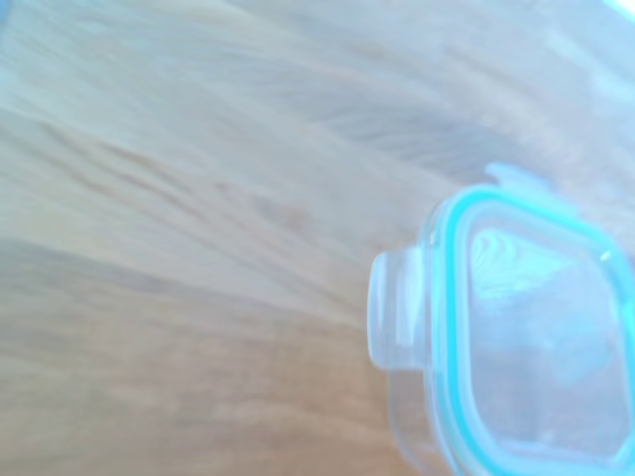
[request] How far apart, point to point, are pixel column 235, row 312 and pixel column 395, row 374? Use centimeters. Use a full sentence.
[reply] Measured in 3D, the distance from pixel column 235, row 312 to pixel column 395, row 374 is 8.6 centimeters.
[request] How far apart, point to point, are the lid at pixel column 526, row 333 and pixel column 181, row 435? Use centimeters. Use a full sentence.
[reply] Measured in 3D, the distance from the lid at pixel column 526, row 333 to pixel column 181, row 435 is 20.7 centimeters.
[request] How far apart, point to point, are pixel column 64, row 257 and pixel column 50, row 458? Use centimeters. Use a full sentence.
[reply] Measured in 3D, the distance from pixel column 64, row 257 to pixel column 50, row 458 is 7.2 centimeters.
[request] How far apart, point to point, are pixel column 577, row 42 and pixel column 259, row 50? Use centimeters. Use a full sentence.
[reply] Measured in 3D, the distance from pixel column 577, row 42 to pixel column 259, row 50 is 29.9 centimeters.
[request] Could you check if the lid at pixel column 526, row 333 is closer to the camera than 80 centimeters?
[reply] Yes
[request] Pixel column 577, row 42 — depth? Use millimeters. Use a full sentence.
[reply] The camera sees pixel column 577, row 42 at a depth of 484 millimeters.
